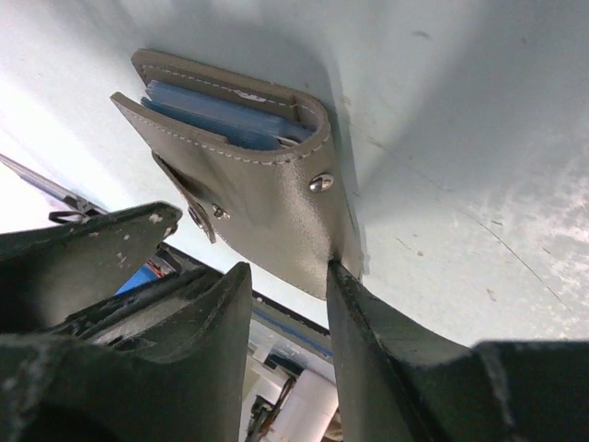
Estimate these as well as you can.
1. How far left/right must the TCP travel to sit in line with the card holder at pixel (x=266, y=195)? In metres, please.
left: 0.006 metres
